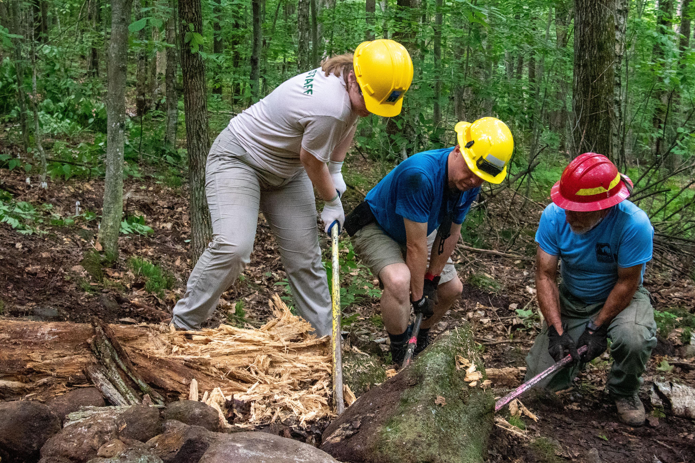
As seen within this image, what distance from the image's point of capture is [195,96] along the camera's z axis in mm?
5411

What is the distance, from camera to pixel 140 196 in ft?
25.9

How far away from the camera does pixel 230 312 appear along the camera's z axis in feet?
17.4

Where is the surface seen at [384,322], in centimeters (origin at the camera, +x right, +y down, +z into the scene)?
(23, 57, 409)

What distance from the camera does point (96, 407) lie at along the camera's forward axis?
8.81 feet

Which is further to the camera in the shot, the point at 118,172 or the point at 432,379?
the point at 118,172

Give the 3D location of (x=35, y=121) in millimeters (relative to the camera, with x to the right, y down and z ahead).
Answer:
(-3391, -1203, 7016)

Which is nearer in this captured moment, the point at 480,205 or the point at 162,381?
the point at 162,381

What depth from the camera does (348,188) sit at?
8063 millimetres

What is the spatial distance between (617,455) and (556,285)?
47.1 inches

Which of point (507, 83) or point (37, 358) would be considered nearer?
point (37, 358)

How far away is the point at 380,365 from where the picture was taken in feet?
12.9

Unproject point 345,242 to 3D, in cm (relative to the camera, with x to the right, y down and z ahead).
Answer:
(-2, 12, 710)

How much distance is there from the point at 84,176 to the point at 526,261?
17.5ft

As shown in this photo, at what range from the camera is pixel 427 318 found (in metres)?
4.54

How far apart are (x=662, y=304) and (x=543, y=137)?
2815mm

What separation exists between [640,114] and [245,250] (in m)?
9.42

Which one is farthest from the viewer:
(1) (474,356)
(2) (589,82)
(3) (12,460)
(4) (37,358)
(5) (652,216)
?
(5) (652,216)

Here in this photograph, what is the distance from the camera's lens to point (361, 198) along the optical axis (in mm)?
7968

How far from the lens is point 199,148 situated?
17.9ft

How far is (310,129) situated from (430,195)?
864mm

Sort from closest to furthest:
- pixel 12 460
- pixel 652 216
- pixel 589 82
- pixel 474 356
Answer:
pixel 12 460 → pixel 474 356 → pixel 589 82 → pixel 652 216

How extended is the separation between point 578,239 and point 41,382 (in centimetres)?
300
